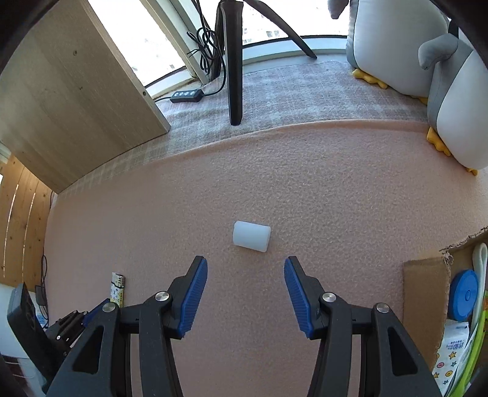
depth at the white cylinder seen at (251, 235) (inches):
6.1
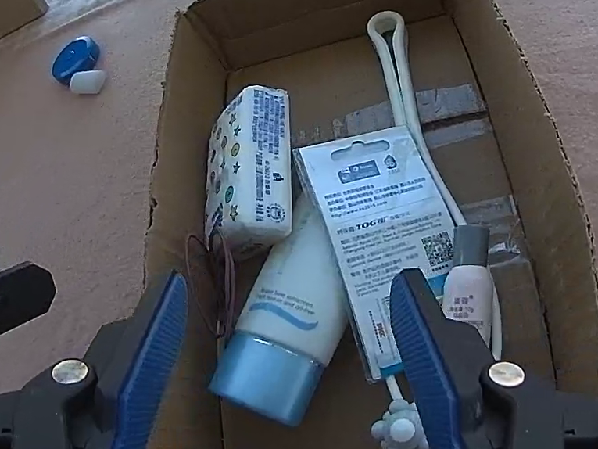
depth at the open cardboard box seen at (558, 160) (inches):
6.3
